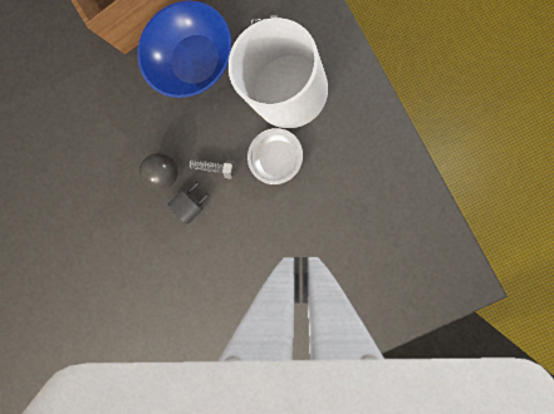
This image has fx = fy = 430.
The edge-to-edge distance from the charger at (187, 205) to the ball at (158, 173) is 1.2 centimetres.
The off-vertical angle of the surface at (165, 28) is 36°.
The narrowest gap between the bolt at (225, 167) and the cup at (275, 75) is 6.0 centimetres.
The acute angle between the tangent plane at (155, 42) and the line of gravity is 36°.
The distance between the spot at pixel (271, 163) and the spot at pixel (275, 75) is 10.5 centimetres.
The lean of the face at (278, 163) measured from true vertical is 90°.
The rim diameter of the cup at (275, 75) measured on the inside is 8.4 centimetres.
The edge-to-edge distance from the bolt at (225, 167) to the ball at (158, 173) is 1.5 centimetres.
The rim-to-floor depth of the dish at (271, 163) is 1.2 centimetres.
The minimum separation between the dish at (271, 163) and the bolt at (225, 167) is 1.7 centimetres.
